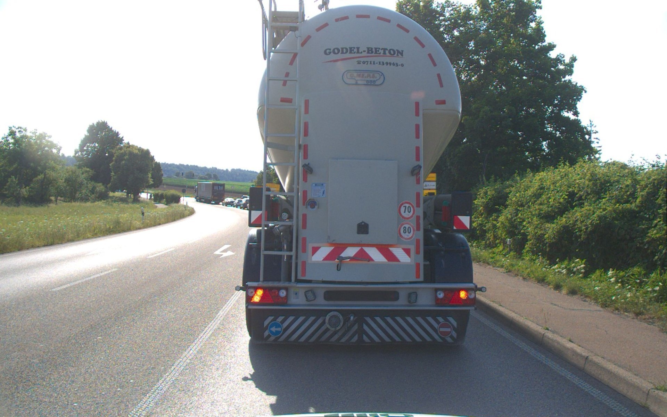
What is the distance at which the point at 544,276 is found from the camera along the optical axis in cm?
1122

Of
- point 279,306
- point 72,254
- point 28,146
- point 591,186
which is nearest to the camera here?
point 279,306

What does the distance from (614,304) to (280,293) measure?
5315 mm

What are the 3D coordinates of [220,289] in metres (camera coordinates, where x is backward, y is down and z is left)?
(-10.38, 1.48, 2.19)

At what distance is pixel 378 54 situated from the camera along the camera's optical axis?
6.19m

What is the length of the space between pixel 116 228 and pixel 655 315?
80.2 feet

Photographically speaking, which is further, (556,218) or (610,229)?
(556,218)

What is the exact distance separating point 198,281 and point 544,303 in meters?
6.46

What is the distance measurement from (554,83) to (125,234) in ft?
71.0

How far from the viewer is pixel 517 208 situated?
15605 millimetres

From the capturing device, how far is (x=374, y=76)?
241 inches

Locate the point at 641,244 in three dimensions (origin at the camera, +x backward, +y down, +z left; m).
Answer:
(-9.47, 0.64, -5.12)

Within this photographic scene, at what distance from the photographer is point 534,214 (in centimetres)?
1360

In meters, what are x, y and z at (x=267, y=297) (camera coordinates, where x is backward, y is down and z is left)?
(-5.78, 0.91, 0.74)

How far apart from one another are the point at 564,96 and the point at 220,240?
16.4 metres

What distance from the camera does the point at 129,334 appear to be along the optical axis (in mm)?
6631

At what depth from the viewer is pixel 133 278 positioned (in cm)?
1134

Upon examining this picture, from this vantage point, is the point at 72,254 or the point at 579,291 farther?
the point at 72,254

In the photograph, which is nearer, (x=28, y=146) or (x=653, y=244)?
(x=653, y=244)

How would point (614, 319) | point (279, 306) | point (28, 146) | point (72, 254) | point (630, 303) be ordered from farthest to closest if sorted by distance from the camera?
point (28, 146) > point (72, 254) > point (630, 303) > point (614, 319) > point (279, 306)

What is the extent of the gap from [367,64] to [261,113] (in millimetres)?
1413

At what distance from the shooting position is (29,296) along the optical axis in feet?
29.1

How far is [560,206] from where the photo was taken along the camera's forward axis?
42.9ft
